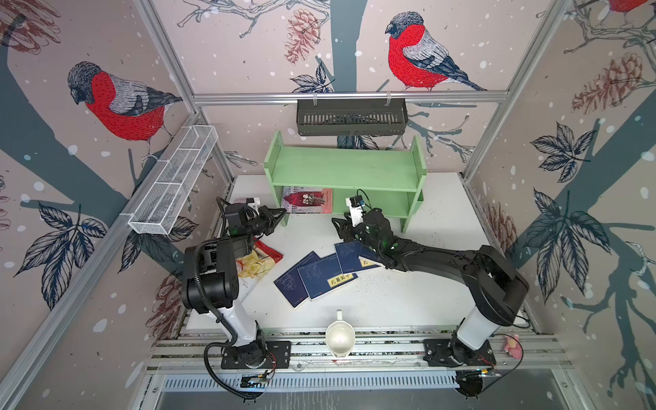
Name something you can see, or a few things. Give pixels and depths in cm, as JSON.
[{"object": "white ceramic pitcher", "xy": [340, 333], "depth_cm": 76.6}, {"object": "pink small toy", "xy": [511, 346], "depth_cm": 73.9}, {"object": "white wire mesh tray", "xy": [164, 197], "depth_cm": 74.4}, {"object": "leftmost blue book", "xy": [290, 284], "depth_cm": 87.6}, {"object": "black hanging slotted basket", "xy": [315, 116], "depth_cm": 95.3}, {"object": "aluminium mounting rail", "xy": [513, 352], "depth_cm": 72.9}]
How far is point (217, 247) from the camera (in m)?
0.522
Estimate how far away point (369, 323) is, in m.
0.803
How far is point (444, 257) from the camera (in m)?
0.545
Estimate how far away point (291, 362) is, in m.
0.736
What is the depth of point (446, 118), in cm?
104.8
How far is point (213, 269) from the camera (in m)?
0.542
